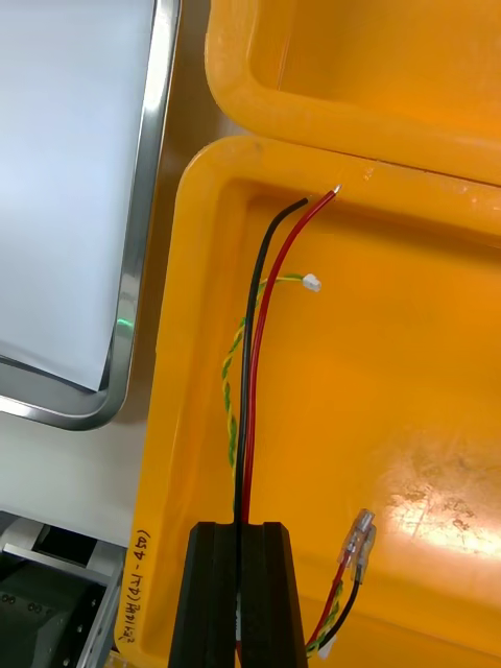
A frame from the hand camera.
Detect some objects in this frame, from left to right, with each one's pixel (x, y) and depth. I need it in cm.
1. stainless steel tray: [27, 392], 25.0 cm
2. white paper sheet: [73, 72], 20.6 cm
3. orange plastic tray: [379, 389], 23.9 cm
4. orange plastic tray: [412, 82], 19.0 cm

